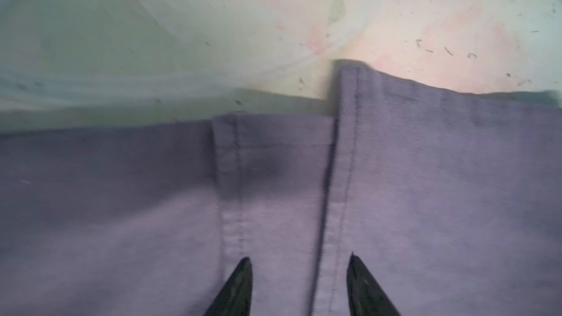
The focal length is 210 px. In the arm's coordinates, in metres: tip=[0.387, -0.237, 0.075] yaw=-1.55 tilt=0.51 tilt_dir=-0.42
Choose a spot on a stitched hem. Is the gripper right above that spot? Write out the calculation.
Stitched hem: pixel (347, 165)
Spot straight below the gripper: (276, 215)
Error right in the image ≈ 0.052 m
Error up in the image ≈ 0.033 m
Image right, in the arm's axes = (cos(yaw), sin(yaw)) = (cos(-1.55), sin(-1.55)) = (0.021, -1.000)
Image up, in the arm's axes = (-sin(yaw), cos(yaw)) = (1.000, 0.021)
Move = error right × image right + error up × image up = 0.052 × (0.021, -1.000) + 0.033 × (1.000, 0.021) = (0.034, -0.051) m
Target = tip + move = (0.387, -0.237) + (0.034, -0.051) = (0.421, -0.288) m
Distance to move = √(0.034² + (-0.051)²) = 0.061 m
Lined up (within 0.02 m)? 0.061 ≥ 0.02, so no
